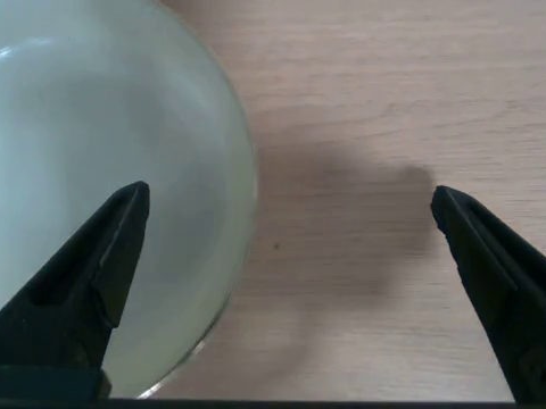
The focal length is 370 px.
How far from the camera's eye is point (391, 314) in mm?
127

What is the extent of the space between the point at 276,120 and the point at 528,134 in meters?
0.09

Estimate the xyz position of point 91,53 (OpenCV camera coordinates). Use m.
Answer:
(-0.070, -0.058, 0.141)

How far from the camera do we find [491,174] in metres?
0.13

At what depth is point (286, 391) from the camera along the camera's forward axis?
132 millimetres

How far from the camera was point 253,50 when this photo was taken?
140 mm

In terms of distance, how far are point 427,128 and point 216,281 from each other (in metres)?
0.09

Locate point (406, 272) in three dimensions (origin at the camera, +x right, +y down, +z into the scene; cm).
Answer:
(4.6, 2.3, 12.8)

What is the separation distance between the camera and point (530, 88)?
0.441ft

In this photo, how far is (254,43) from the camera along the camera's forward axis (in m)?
0.14

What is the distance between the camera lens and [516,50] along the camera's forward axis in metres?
0.14

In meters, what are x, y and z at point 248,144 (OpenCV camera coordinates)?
(-0.009, -0.022, 0.135)

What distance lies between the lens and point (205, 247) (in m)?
0.14

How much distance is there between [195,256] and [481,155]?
0.355ft

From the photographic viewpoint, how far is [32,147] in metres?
0.14

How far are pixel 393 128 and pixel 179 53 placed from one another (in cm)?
8.3

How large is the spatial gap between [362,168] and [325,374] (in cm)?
7.3

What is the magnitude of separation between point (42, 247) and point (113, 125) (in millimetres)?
55
